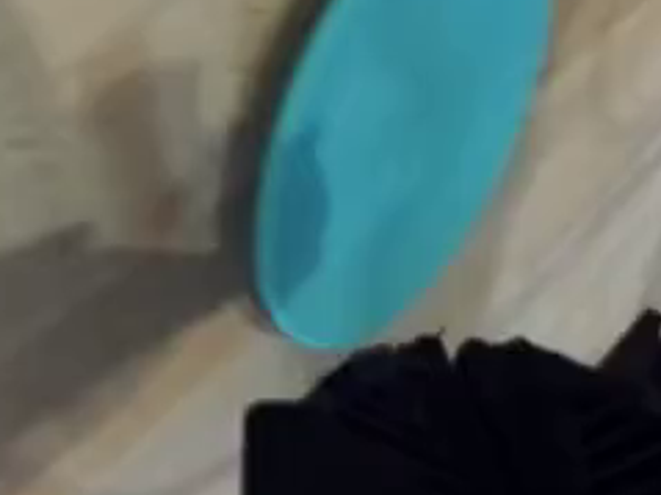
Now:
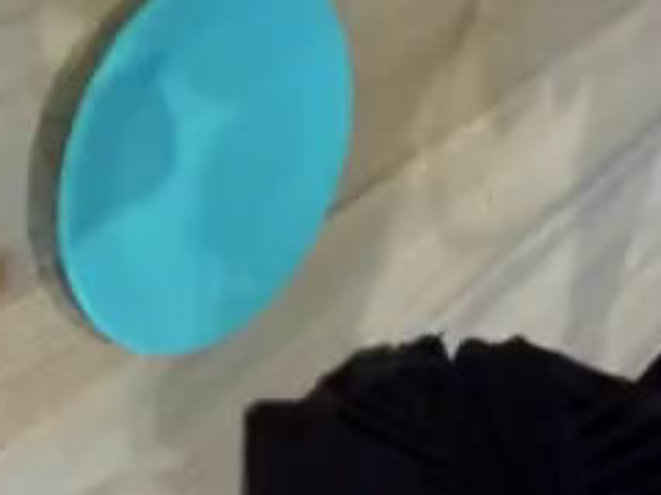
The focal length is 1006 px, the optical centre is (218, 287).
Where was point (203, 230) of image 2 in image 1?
[388, 148]
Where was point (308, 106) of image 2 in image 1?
out of view
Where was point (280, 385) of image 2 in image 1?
[422, 321]
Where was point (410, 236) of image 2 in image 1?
[561, 144]
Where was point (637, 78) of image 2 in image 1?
out of view
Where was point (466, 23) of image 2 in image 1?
out of view
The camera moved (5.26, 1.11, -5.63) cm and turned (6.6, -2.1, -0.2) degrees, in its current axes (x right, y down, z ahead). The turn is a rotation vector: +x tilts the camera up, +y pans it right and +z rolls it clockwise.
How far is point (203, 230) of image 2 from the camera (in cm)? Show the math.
Same point in image 1: (388, 148)
Lens distortion: small
Corrected for the turn = (388, 148) rotated by (-6.6, 2.1, 0.2) degrees = (425, 265)
Shift in x = 425 - 203 = 222 px
Pixels from centre = 425 - 218 = 207 px
Depth = (focal length * move right - pixels from centre * move ahead) / shift = (1006 * 5.26 - 207 * (-5.63)) / 222 = (5291.56 - (-1165.41)) / 222 = 6456.97 / 222 = 29.1 cm
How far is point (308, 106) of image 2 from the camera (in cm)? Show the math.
Same point in image 1: out of view, so can't triangulate
Depth: about 30.2 cm
